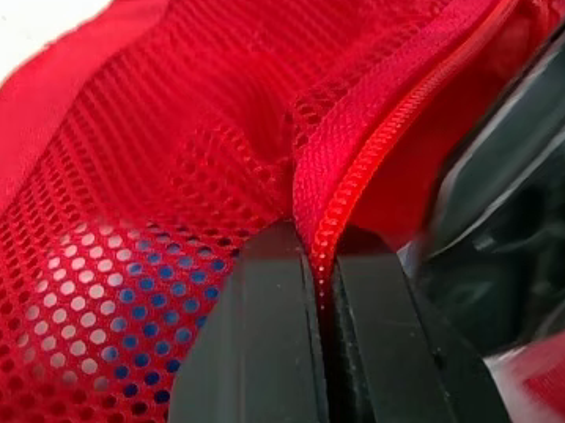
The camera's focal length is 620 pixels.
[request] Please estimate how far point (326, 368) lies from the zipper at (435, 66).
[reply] 5.7 centimetres.
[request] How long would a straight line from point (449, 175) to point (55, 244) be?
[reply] 7.2 centimetres.
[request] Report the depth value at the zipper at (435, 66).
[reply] 10.4 centimetres.
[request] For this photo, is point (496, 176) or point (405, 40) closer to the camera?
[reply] Point (496, 176).
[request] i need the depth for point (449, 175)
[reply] 8.5 centimetres.
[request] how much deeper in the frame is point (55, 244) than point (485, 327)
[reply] 2.3 centimetres.
